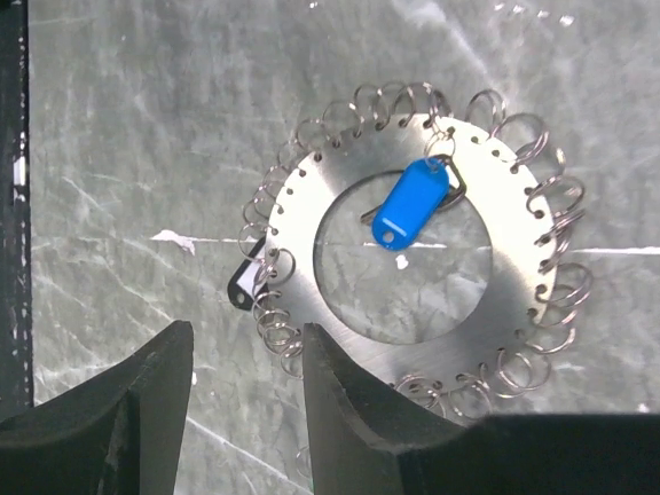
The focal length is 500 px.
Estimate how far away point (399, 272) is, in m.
0.253
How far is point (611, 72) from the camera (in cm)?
21.2
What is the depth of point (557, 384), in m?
0.228
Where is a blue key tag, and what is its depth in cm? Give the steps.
Location: (417, 194)
Opposite edges: (380, 245), (441, 160)
Size in the image = √((441 - 380)² + (245 - 160)²) = 105 px
Actual size ≈ 4.9 cm
Distance = focal length · actual size / size in the image = 500 · 4.9 / 105 = 23.3 cm
